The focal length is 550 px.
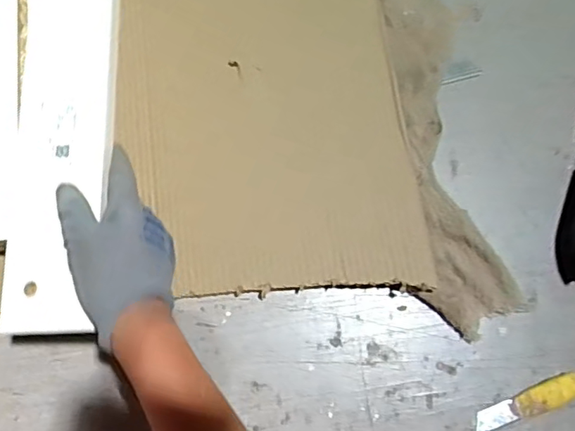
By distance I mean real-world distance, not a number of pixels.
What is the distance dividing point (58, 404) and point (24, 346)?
0.203 ft

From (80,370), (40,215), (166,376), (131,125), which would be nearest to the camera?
(166,376)

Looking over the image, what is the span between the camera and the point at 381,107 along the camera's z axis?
542 mm

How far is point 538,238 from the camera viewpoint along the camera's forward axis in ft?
1.780

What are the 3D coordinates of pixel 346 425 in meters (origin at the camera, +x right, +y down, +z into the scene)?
(0.051, 0.185, 0.487)

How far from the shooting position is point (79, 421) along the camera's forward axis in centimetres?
47.3

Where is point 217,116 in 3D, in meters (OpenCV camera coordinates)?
(-0.070, -0.100, 0.545)

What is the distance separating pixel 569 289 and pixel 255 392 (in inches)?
12.09

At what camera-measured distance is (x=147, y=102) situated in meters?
0.536

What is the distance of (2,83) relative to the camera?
1.551ft

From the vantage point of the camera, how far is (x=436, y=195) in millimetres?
542

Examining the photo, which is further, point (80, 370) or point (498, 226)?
point (498, 226)

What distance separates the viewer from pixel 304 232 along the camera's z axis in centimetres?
51.6

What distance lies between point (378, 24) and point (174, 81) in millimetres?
216

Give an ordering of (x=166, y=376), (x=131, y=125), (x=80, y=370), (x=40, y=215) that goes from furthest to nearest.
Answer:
(x=131, y=125) > (x=80, y=370) > (x=40, y=215) > (x=166, y=376)

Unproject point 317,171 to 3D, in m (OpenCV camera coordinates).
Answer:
(0.028, -0.043, 0.536)

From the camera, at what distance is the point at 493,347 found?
51.0 centimetres

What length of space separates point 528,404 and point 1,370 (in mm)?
468

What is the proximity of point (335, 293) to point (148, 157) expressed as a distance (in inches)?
8.72

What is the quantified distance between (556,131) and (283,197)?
0.283 meters

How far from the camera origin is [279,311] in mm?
506

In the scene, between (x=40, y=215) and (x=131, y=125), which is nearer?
(x=40, y=215)
